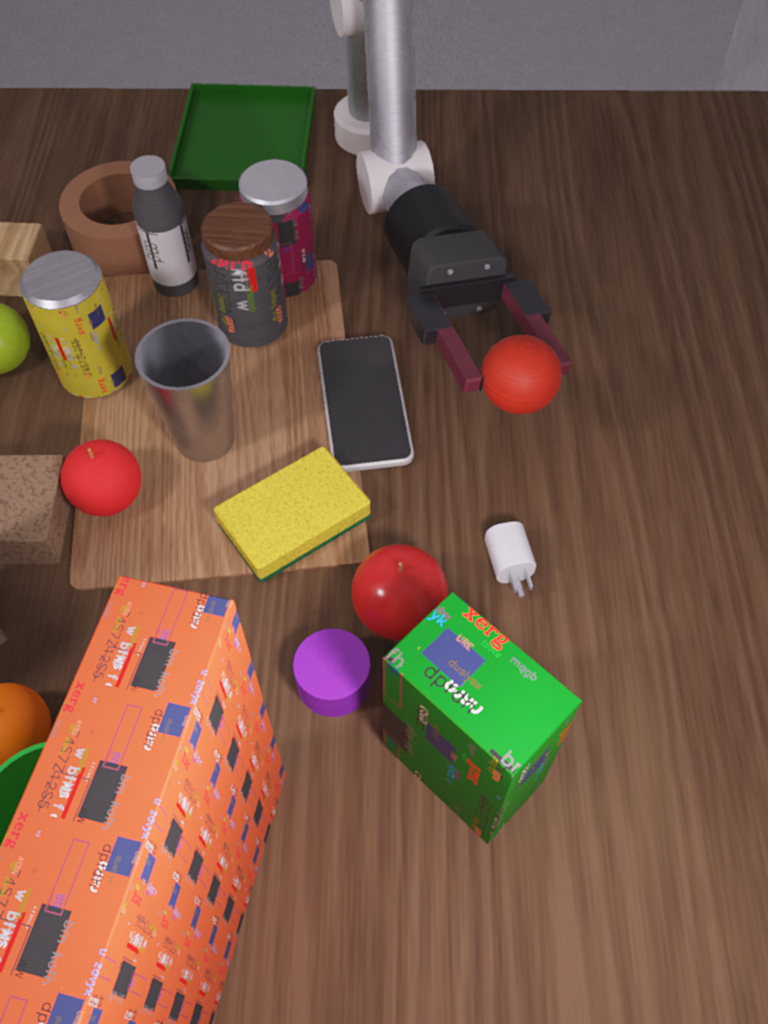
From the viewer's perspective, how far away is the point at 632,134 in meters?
1.071

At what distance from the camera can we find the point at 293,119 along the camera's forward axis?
3.549ft

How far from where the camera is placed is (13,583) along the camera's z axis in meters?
0.770

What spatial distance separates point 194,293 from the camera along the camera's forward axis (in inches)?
36.91

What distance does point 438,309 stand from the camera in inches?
31.29

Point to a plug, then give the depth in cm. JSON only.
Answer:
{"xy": [510, 554], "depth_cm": 74.9}

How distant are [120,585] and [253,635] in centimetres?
29.7

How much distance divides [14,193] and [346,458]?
507mm

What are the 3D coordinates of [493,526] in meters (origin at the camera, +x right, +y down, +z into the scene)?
(0.088, 0.012, 0.764)

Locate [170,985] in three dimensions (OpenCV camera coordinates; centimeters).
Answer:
(-10.7, 23.8, 48.0)

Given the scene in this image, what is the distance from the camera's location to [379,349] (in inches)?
34.94

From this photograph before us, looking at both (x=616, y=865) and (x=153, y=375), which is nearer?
(x=616, y=865)

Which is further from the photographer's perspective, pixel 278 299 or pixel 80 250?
pixel 80 250

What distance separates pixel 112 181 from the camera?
0.970 metres

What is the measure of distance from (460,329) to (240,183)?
9.51 inches

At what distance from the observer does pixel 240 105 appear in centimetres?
109.6

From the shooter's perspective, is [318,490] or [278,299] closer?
[318,490]

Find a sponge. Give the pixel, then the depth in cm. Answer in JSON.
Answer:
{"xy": [292, 513], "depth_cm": 77.1}

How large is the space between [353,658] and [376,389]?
273mm
